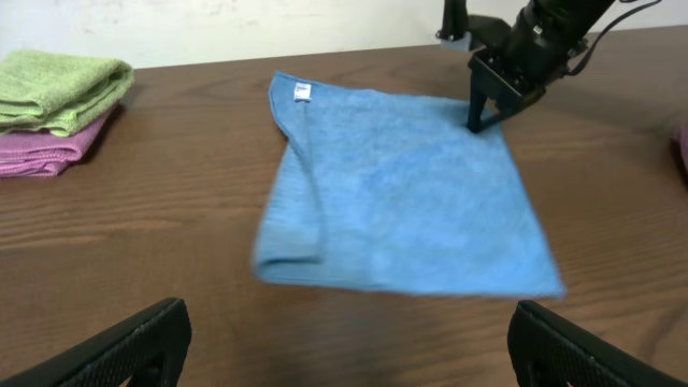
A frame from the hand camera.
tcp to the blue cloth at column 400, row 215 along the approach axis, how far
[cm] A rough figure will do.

21 cm

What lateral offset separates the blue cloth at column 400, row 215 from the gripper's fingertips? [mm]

right 49 mm

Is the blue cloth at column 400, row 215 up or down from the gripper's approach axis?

down

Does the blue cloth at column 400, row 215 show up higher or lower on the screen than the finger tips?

higher

